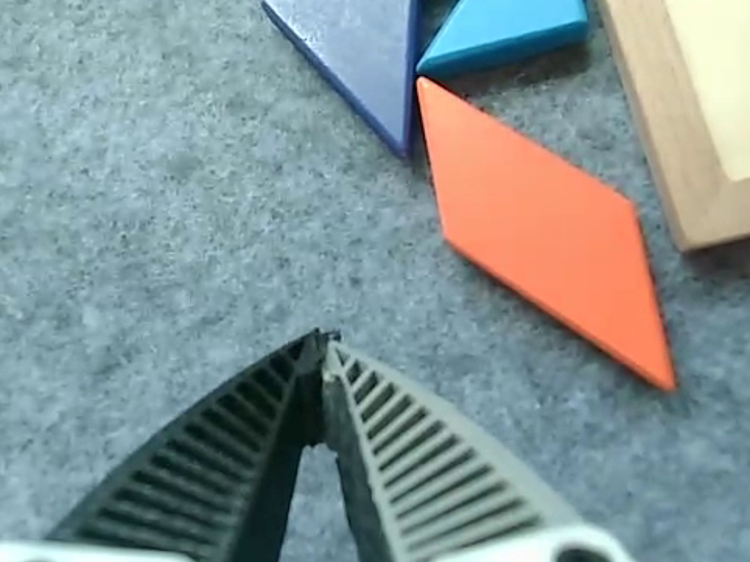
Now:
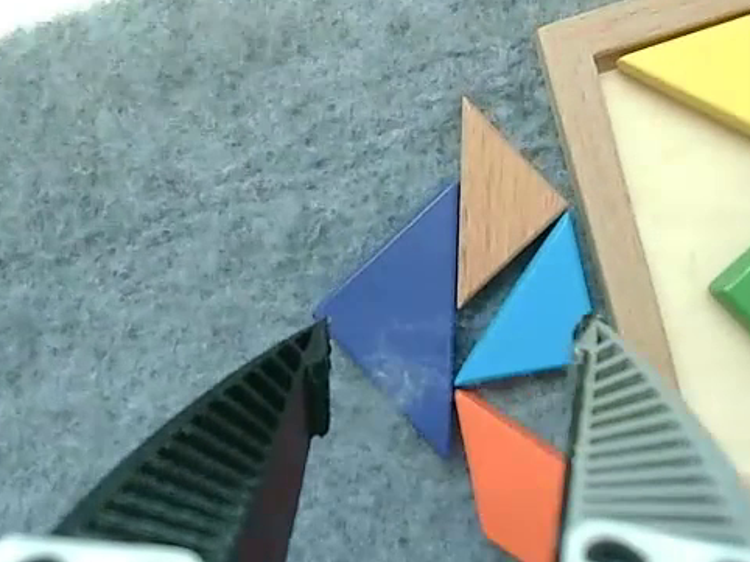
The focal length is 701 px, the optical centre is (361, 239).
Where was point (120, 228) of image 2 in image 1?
out of view
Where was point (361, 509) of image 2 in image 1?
[310, 245]
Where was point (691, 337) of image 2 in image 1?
[696, 12]
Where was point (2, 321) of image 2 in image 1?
out of view
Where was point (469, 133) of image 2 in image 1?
out of view
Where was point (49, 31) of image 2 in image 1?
out of view
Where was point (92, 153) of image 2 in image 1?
out of view
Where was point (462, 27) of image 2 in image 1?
out of view
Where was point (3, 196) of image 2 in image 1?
out of view
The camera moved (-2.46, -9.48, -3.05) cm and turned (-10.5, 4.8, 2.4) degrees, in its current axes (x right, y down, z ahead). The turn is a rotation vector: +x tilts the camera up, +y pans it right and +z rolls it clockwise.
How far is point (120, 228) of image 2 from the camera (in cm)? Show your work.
In image 1: out of view, so can't triangulate
Depth ~ 18.7 cm
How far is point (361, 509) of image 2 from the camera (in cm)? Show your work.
In image 1: (310, 245)
Lens distortion: small
Without the rotation = (310, 245) rotated by (10.5, -4.8, -2.4) degrees = (247, 118)
Shift in y = 118 - 509 = -391 px
Pixels from centre = 118 - 239 = -121 px
Depth = (focal length * move down - pixels from centre * move ahead) / shift = (701 * (-9.48) - (-121) * (-3.05)) / (-391) = (-6645.48 - 369.05) / (-391) = -7014.53 / (-391) = 17.9 cm
